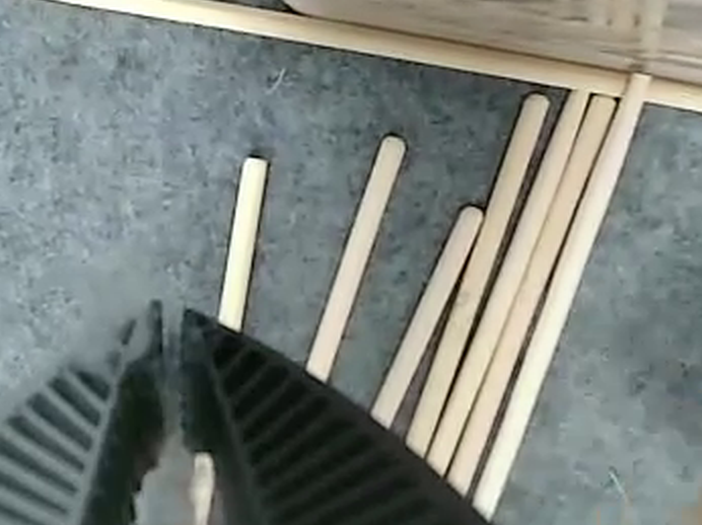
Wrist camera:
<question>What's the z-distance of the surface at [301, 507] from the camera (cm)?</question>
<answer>About 9.3 cm.</answer>
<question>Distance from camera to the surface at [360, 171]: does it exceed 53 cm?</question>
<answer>No.</answer>
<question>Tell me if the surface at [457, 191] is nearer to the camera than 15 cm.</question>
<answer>No.</answer>
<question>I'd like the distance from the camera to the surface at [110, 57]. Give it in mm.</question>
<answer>About 199 mm.</answer>
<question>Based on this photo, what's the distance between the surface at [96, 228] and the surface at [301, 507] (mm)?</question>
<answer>About 130 mm.</answer>
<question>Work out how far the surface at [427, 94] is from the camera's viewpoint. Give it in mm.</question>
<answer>About 216 mm.</answer>
